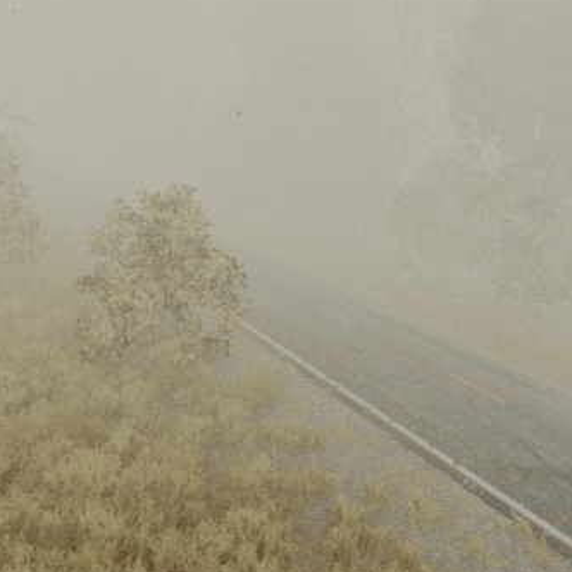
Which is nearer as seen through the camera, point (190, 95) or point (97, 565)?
point (97, 565)

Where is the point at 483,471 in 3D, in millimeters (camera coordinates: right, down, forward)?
(3182, 2874, 9409)

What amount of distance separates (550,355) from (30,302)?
16251 millimetres

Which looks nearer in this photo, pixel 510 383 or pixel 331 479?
pixel 331 479

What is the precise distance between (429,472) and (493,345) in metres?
11.0

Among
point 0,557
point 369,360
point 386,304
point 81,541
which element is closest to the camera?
point 0,557

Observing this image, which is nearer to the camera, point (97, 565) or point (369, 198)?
point (97, 565)

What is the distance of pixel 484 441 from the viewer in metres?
10.4

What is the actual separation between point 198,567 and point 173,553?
44 centimetres

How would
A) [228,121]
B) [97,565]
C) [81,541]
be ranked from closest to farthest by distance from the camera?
1. [97,565]
2. [81,541]
3. [228,121]

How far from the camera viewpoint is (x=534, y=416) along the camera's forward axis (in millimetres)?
12240

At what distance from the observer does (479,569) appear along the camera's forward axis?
7231mm

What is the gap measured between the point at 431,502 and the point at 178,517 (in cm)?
342

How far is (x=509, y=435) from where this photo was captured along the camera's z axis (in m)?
10.9

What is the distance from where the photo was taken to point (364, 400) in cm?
1113

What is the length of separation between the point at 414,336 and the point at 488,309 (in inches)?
394

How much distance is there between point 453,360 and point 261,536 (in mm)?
9489
